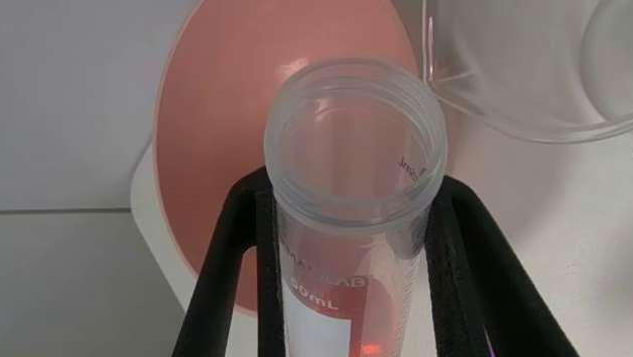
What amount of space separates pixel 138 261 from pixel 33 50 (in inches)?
9.48

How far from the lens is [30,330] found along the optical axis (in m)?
0.52

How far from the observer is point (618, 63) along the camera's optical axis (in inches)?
9.80

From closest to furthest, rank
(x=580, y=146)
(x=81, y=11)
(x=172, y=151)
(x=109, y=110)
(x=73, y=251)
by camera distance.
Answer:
(x=580, y=146) < (x=172, y=151) < (x=81, y=11) < (x=109, y=110) < (x=73, y=251)

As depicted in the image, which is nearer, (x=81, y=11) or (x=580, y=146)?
(x=580, y=146)

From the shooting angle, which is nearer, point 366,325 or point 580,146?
point 366,325

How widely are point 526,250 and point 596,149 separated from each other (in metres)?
0.05

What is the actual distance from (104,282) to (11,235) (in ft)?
0.39

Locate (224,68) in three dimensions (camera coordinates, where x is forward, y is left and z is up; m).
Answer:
(0.323, 0.045, 0.053)

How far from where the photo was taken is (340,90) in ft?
0.39

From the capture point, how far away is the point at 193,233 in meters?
0.31

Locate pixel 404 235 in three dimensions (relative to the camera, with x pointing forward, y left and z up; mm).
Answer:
(117, -16, -10)

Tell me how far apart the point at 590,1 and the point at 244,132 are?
0.17m

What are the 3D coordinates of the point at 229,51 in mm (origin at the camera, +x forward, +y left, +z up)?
(318, 42, 61)

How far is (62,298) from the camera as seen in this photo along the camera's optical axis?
0.51 metres

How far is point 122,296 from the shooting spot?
0.56 meters

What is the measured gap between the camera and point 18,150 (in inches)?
14.97

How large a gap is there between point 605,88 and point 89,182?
0.32m

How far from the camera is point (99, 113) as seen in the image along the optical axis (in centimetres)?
39.9

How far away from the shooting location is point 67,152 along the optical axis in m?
0.41

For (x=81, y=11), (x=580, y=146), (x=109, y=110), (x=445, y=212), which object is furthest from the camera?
(x=109, y=110)

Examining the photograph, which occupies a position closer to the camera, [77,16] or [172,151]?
[172,151]

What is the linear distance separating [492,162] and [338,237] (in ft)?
0.61
